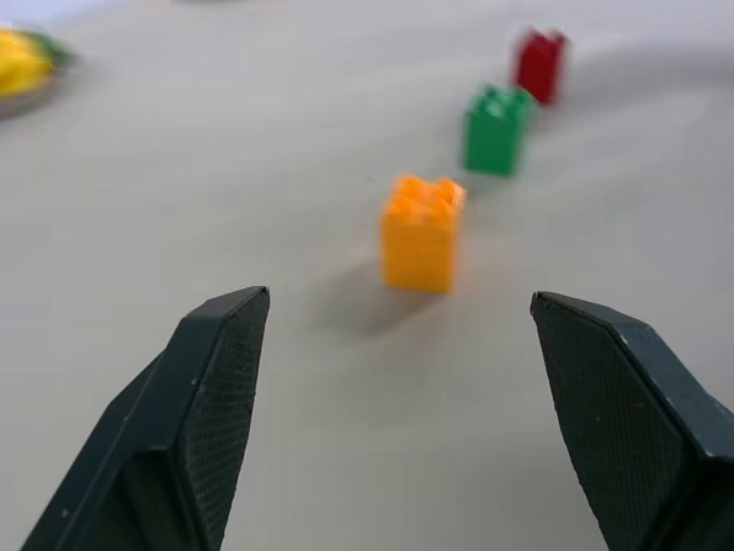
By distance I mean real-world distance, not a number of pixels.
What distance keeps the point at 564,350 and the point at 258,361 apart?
5.7 cm

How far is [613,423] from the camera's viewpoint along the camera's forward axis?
0.07m

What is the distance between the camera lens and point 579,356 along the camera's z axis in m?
0.08

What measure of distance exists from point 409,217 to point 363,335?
5.5 centimetres

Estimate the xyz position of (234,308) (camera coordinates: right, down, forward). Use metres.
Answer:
(-0.022, 0.006, 0.081)

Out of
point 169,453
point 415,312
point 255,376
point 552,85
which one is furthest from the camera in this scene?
point 552,85

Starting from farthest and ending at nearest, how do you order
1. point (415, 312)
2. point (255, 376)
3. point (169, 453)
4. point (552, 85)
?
point (552, 85) > point (415, 312) > point (255, 376) > point (169, 453)

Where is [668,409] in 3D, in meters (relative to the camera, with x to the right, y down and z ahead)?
(0.038, 0.017, 0.061)

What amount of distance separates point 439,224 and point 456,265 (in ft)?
0.12

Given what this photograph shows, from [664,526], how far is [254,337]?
69 mm

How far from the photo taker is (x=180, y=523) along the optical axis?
0.06 metres

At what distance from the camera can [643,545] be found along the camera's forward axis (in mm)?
64

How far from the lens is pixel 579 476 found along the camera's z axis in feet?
0.26

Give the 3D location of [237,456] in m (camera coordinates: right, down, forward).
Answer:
(-0.021, 0.029, 0.077)

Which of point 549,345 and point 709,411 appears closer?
point 709,411

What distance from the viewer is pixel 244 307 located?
85 mm

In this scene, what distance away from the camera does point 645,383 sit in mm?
65

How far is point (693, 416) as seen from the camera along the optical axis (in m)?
0.06

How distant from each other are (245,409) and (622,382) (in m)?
0.06

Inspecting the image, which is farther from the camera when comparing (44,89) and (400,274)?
(44,89)

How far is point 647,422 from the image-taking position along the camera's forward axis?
0.209 ft

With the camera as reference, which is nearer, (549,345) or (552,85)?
(549,345)

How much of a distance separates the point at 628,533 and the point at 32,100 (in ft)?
1.75
